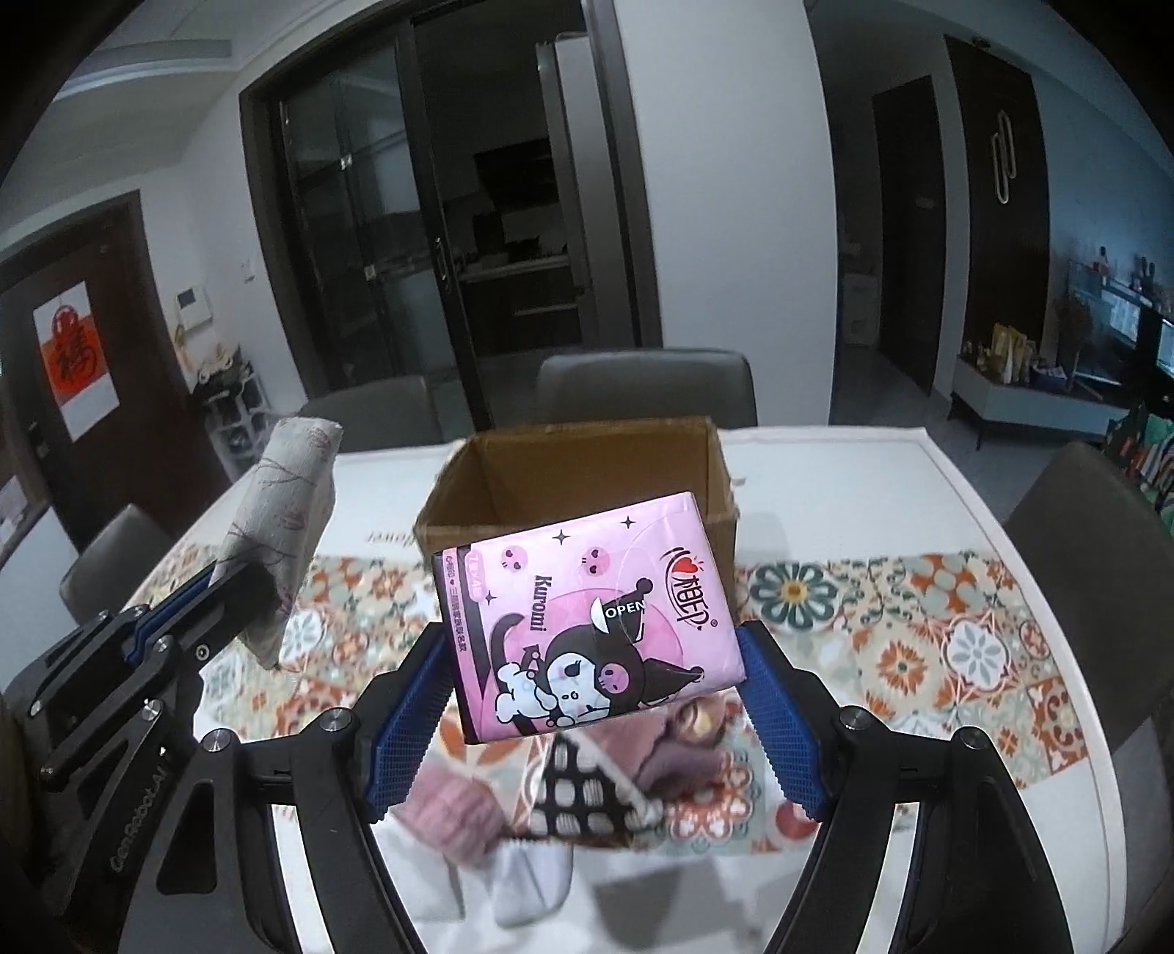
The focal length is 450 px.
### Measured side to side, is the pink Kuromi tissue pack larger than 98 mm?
No

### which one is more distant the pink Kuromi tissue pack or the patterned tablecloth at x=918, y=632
The patterned tablecloth

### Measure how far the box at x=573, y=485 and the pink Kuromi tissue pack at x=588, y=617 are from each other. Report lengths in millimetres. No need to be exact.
Around 344 mm

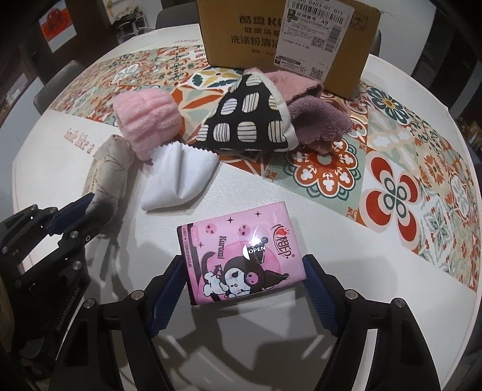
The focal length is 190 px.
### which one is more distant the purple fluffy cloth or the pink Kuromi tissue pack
The purple fluffy cloth

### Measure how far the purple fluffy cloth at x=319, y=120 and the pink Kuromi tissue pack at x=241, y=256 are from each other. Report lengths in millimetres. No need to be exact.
Around 117 mm

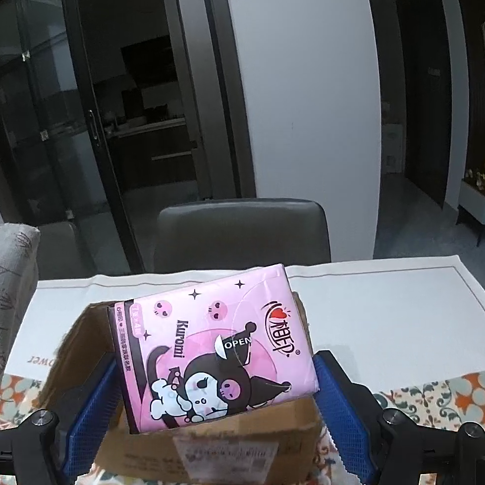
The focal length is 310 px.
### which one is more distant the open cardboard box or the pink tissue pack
The open cardboard box

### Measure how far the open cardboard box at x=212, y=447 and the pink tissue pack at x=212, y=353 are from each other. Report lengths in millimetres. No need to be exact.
Around 132 mm

